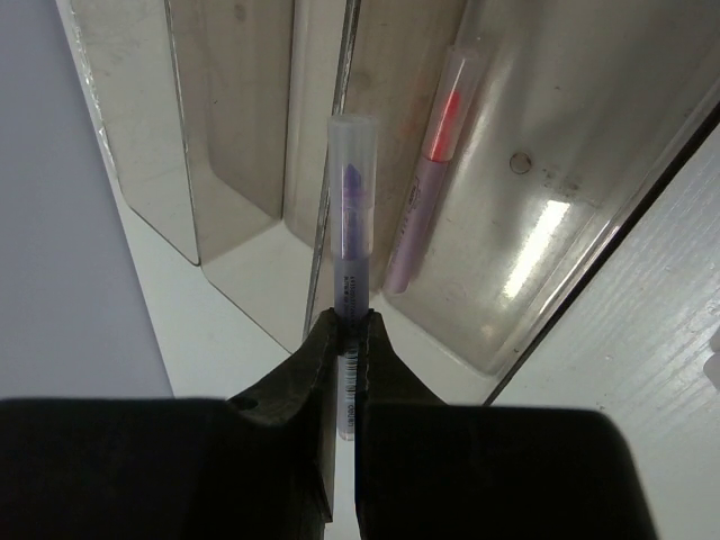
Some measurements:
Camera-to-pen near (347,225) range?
Approximately 11.8 centimeters.
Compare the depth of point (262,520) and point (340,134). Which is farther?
Point (340,134), by depth.
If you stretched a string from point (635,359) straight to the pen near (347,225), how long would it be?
12.7 centimeters or so.
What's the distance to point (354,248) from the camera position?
Roughly 12.2 centimeters.
